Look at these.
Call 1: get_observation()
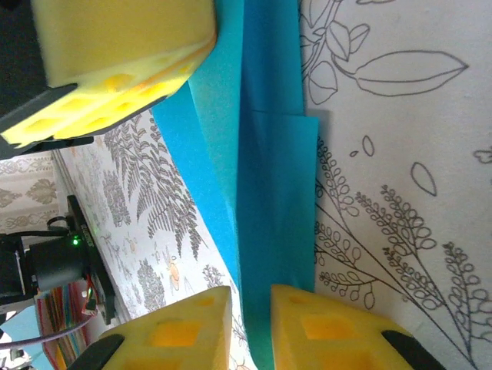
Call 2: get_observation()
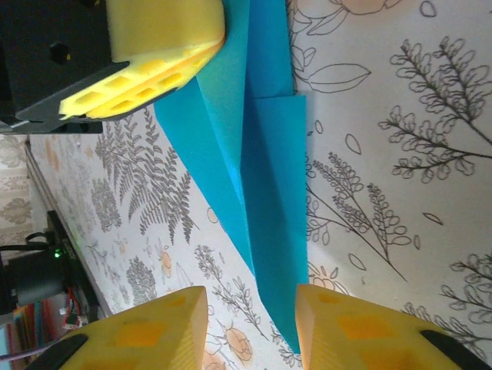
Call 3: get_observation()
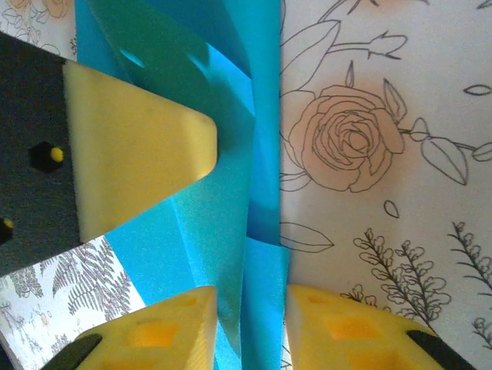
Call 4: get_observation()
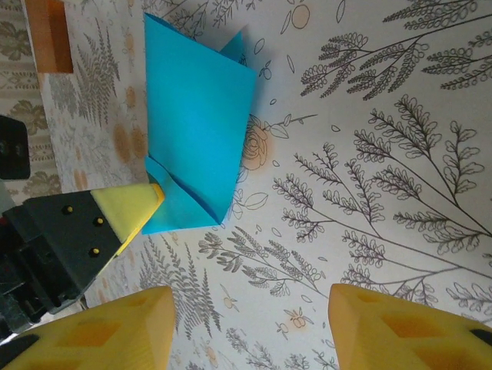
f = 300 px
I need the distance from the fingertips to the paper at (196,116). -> 11.5 cm
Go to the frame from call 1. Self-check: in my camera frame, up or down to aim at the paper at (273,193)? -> up
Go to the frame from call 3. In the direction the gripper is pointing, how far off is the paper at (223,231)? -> 1.2 cm
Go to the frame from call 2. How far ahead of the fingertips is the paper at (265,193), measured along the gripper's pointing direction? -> 3.0 cm
